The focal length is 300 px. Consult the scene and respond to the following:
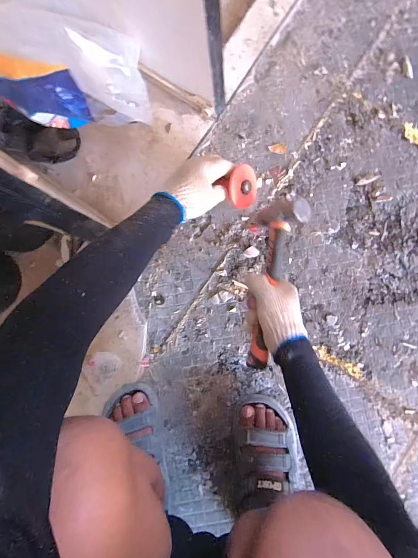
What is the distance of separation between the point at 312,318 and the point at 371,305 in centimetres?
12.4

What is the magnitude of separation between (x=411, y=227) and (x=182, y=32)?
0.59m

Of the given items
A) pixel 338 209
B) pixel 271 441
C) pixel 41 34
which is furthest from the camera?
pixel 338 209

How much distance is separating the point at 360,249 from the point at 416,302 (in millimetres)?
152

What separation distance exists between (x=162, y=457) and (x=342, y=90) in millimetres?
842

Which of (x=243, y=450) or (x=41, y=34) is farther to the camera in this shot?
(x=243, y=450)

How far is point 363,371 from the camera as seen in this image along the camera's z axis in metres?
0.58

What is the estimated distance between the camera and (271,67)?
24.99 inches

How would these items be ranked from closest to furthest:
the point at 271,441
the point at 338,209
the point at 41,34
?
the point at 41,34 < the point at 271,441 < the point at 338,209

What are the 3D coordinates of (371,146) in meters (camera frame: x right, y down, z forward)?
(0.349, -0.284, 0.607)

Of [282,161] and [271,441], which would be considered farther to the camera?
[282,161]

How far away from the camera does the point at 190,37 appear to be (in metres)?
0.55

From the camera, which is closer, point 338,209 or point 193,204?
point 193,204

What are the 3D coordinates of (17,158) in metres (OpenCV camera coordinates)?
(-0.327, -0.207, 0.512)

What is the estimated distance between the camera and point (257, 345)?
0.48 m

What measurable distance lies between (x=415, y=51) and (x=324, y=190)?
382mm

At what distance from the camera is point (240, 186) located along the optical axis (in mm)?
516

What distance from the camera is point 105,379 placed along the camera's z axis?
61.2cm

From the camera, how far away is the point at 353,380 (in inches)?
23.05

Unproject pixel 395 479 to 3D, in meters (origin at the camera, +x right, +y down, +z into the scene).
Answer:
(0.359, 0.384, 0.569)

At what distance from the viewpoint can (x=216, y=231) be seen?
24.50 inches

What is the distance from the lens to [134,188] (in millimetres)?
589

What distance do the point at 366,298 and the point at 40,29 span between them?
0.69 m
